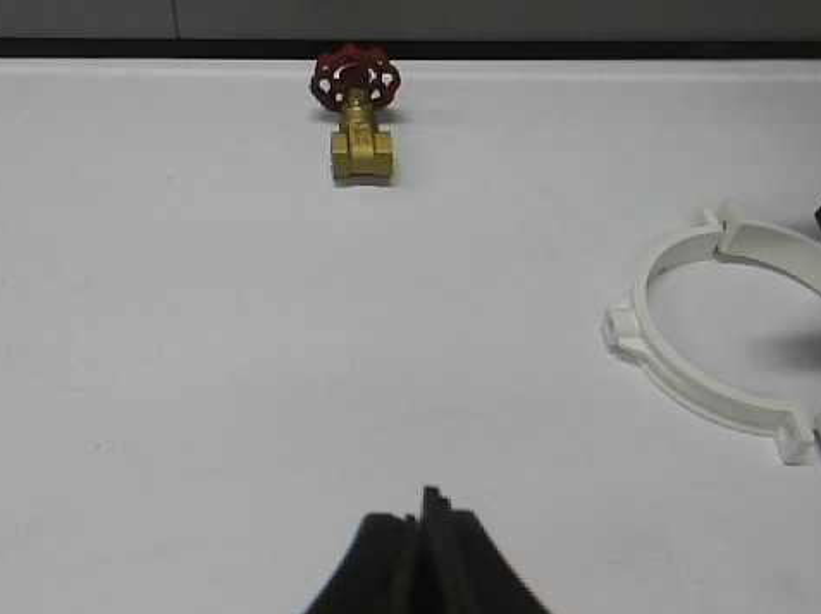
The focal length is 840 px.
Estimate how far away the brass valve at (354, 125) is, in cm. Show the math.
Physical size: about 7.4 cm
Edge pixels: (354, 45), (354, 176)
Apparent size = 176 - 45 = 131 px
Distance = focal length * physical size / apparent size = 840 * 7.4 / 131 = 47.5 cm
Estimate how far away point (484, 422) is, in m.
0.386
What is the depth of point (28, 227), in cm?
44.1
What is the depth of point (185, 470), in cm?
36.0
